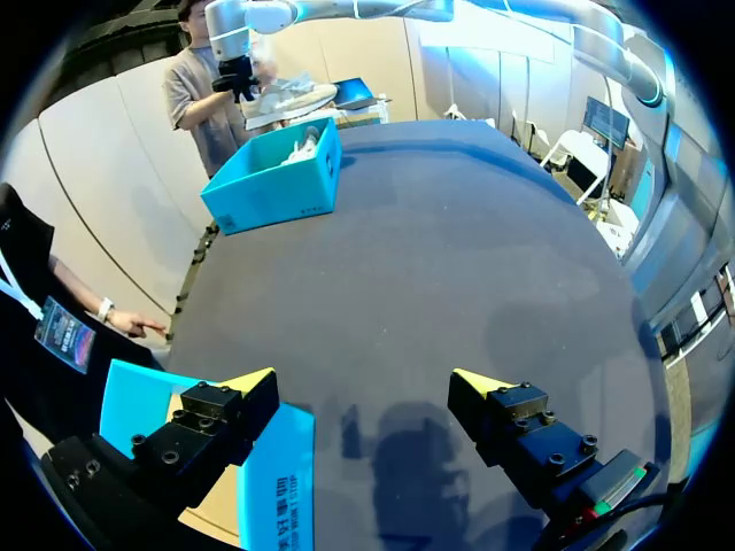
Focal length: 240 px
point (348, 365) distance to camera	31 centimetres
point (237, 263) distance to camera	48 centimetres
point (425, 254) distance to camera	41 centimetres
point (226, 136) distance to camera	73 centimetres
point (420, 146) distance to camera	69 centimetres
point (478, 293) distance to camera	34 centimetres
